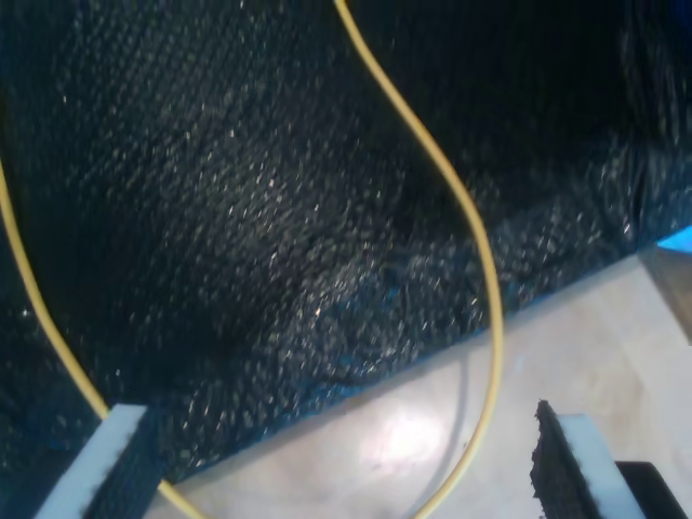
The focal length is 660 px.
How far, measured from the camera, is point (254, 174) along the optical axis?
1.378 feet

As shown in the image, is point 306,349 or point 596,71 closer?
point 306,349

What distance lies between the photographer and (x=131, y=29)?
45.0 cm

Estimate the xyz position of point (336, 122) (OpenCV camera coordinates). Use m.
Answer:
(-0.011, -0.088, 0.432)

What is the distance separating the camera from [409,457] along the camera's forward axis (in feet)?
1.357

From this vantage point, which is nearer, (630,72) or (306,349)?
(306,349)

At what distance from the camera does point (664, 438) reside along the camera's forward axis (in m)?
0.405

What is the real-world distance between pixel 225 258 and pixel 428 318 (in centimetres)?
12.8

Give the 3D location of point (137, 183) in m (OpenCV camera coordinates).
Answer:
(-0.136, -0.047, 0.418)

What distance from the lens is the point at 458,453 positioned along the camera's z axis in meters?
0.406

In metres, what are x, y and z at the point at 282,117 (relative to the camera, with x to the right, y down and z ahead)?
(-0.047, -0.092, 0.433)

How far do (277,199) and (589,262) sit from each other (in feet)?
0.647

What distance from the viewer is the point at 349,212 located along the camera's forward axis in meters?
0.413

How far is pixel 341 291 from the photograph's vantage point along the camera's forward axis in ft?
1.300

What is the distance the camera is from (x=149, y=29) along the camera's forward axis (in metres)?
0.450

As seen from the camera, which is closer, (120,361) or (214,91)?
(120,361)

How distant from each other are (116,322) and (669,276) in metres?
0.348

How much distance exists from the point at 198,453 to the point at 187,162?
0.179 meters

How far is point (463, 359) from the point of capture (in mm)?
427

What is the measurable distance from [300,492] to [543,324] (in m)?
0.185

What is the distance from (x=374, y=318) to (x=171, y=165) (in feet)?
0.534
